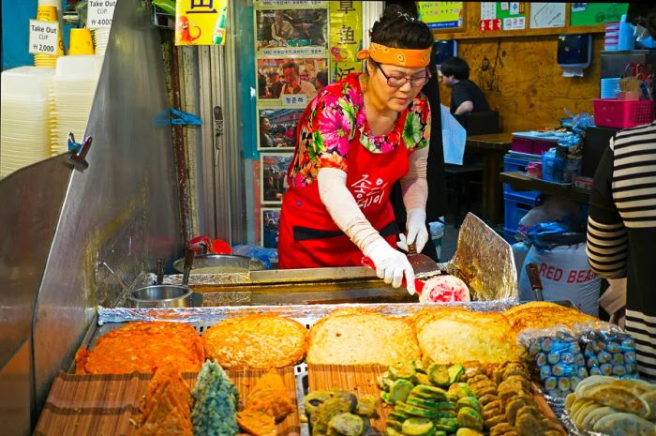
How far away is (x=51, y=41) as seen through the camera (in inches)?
116

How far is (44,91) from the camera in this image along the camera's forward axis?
254 cm

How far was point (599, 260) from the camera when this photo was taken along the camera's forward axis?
232 cm

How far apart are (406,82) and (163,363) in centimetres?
156

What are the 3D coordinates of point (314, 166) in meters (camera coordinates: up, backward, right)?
(0.23, -3.32, -0.06)

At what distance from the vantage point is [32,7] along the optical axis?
12.8 feet

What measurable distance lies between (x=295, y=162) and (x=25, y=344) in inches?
75.2

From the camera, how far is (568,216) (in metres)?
5.63

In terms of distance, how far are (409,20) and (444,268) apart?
109cm

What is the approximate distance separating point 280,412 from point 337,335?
518 millimetres

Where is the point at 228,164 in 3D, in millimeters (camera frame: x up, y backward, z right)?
(356, -4961, -665)

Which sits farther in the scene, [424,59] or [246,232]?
[246,232]

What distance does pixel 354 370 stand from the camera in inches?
80.5

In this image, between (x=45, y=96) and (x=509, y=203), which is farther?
(x=509, y=203)

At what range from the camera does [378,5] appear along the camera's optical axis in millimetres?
4719

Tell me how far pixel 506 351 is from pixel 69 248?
4.33 feet

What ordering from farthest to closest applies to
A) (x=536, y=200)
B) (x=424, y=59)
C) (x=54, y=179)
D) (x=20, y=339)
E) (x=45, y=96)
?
(x=536, y=200)
(x=424, y=59)
(x=45, y=96)
(x=54, y=179)
(x=20, y=339)

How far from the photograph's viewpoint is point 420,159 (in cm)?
352

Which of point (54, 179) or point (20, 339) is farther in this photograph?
point (54, 179)

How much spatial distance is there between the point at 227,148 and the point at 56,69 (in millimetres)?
2340

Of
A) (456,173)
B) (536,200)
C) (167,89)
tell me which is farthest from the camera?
(456,173)

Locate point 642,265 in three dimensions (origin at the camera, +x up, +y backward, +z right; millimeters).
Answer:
(-136, -2113, 892)

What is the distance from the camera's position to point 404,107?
3.12 m
